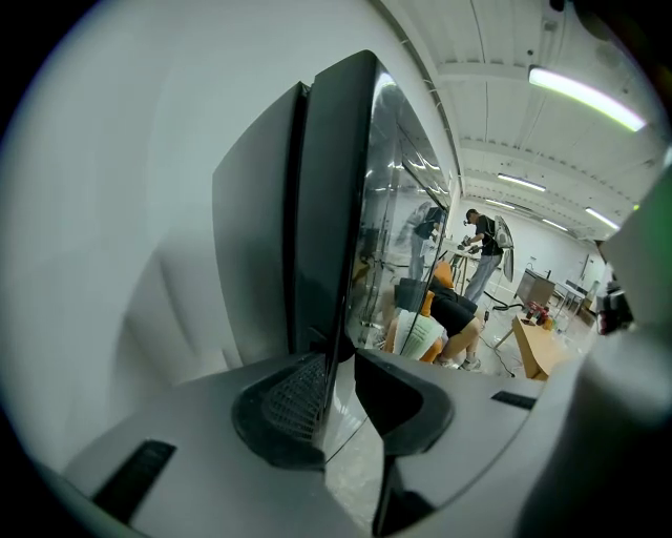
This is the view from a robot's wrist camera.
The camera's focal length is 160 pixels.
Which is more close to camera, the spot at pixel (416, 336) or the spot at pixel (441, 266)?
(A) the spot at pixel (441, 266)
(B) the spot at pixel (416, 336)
B
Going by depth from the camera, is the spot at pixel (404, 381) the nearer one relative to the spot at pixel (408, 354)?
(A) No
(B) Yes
B
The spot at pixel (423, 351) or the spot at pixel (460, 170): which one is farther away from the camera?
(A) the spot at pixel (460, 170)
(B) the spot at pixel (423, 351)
A
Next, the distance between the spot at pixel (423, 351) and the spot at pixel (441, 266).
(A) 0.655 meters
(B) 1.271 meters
B
